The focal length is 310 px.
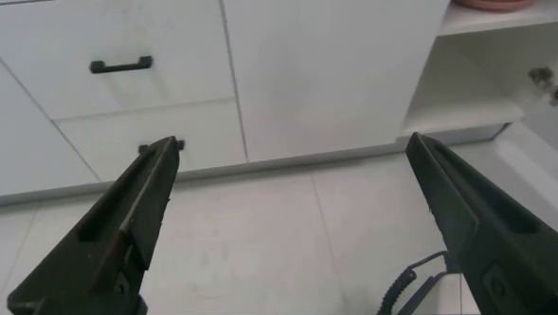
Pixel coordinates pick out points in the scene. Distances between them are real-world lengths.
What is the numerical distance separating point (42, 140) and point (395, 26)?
2.466ft

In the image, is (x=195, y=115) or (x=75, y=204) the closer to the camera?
(x=195, y=115)

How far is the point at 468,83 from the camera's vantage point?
3.174 feet

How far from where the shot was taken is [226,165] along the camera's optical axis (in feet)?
2.64

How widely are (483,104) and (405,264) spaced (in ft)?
1.71

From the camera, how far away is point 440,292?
1.578ft

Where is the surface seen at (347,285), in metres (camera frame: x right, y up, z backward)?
(0.157, -0.296, -0.721)

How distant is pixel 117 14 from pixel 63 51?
122 millimetres

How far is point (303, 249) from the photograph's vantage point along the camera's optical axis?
77.5 centimetres

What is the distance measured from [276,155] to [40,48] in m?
0.52

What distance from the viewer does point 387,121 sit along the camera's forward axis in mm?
791

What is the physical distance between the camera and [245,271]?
73.8 cm

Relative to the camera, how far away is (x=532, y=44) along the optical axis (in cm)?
80.8

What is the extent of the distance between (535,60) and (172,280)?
1063 millimetres

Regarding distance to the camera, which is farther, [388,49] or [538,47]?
[538,47]

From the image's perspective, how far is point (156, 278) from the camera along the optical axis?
0.72 m

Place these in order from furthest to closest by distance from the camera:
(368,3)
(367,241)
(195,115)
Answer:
(367,241) > (195,115) > (368,3)

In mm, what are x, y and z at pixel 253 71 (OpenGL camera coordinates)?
(-51, 165, -599)

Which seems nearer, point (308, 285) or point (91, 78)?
point (91, 78)

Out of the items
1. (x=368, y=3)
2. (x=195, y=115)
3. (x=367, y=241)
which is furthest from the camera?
(x=367, y=241)

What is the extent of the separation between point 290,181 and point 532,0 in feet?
2.25

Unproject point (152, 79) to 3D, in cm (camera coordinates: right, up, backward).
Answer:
(-23.8, 14.5, -57.2)

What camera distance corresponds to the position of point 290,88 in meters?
0.65
